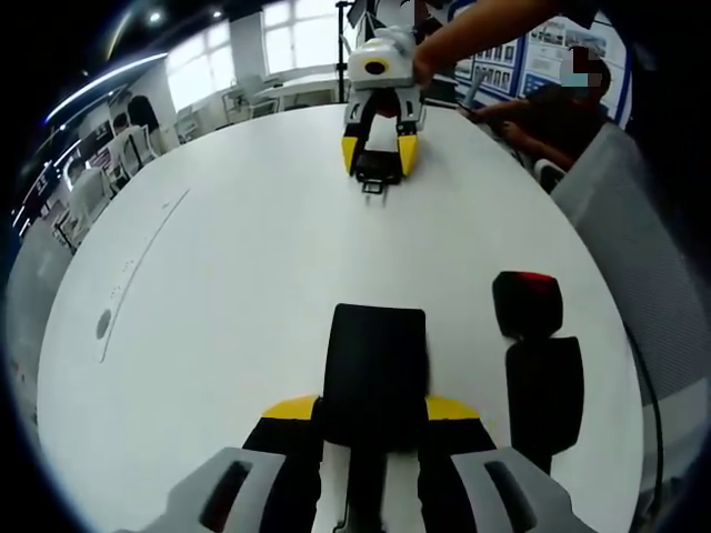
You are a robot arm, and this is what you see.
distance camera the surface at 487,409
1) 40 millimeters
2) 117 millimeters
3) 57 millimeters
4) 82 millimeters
2) 117 millimeters

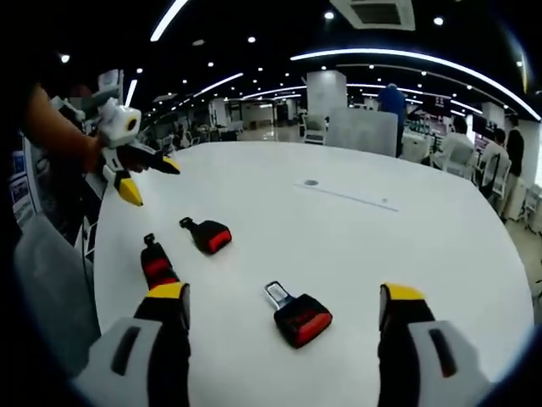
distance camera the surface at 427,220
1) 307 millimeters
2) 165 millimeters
1) 307 millimeters

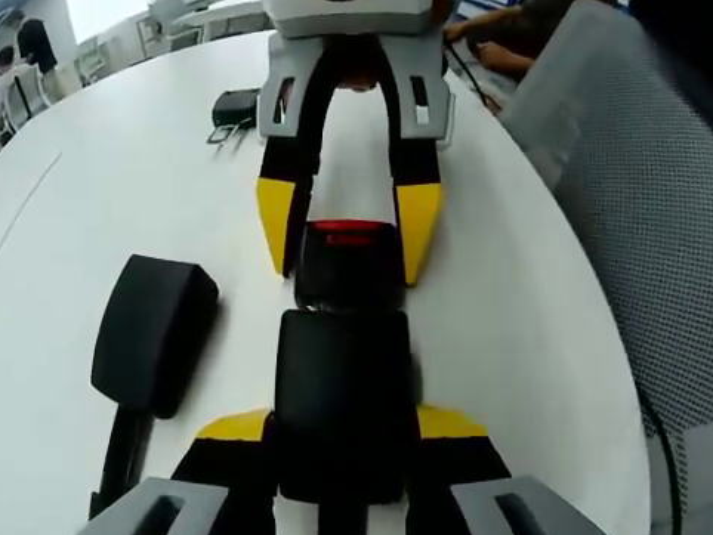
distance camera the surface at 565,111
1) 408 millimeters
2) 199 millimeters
2) 199 millimeters

